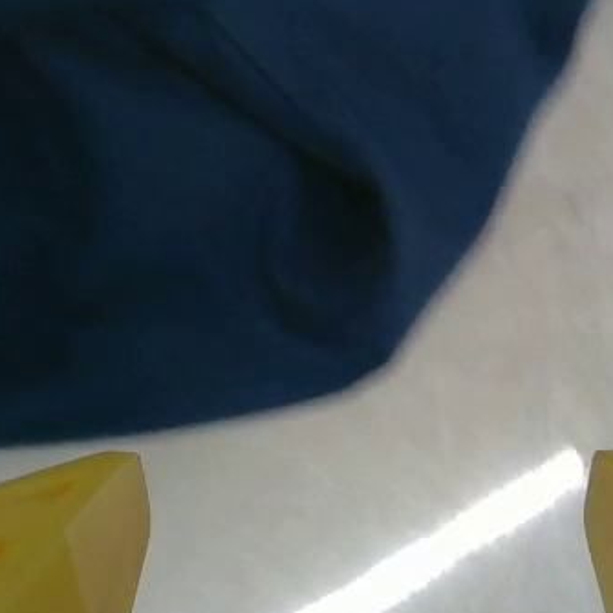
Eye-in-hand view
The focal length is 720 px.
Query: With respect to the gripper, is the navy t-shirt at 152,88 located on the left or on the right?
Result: The navy t-shirt at 152,88? left.
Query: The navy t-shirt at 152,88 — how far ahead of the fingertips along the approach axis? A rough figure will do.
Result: That'd be 11 cm.
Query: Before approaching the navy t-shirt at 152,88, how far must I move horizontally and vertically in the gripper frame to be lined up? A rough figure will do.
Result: It's 5 cm left and 2 cm up in the gripper's frame.
